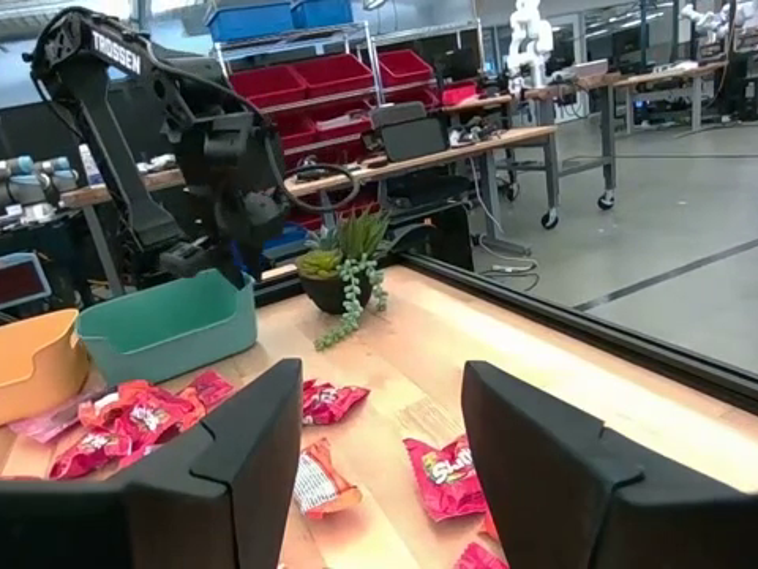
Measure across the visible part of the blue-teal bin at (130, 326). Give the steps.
Real size ≈ 18.5 cm
Opposite edges: (91, 354), (253, 304)
Size in pixels = √((253 − 91)² + (354 − 304)²) = 170 px
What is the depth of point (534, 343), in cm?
49.8
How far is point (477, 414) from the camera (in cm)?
9.6
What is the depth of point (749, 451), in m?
0.31
